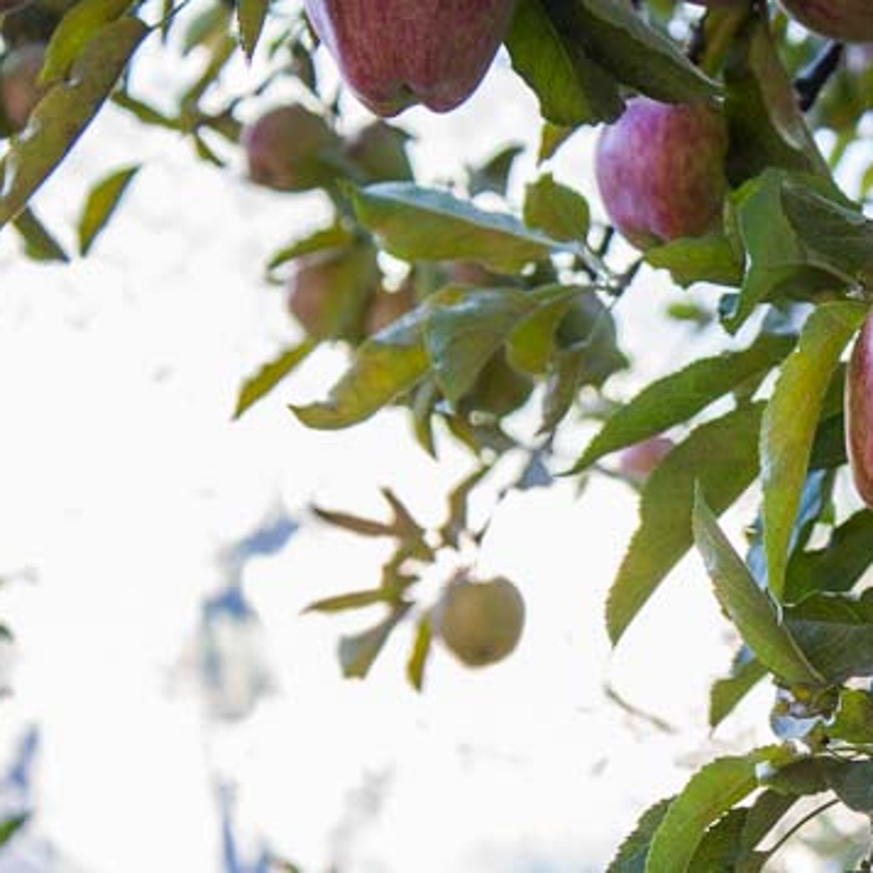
[request] what depth is the green leaf at (798, 426) at
Answer in centimeters. A rough figure will do. Just the number.
[reply] 99
[request] Find out if the surface at (539, 28) is farther than 190 cm from the camera
(yes/no)
[reply] no
[request] Ranking the surface at (754, 47) and the surface at (815, 622) by distance from the camera, which comes out farther?
[reply] surface at (754, 47)
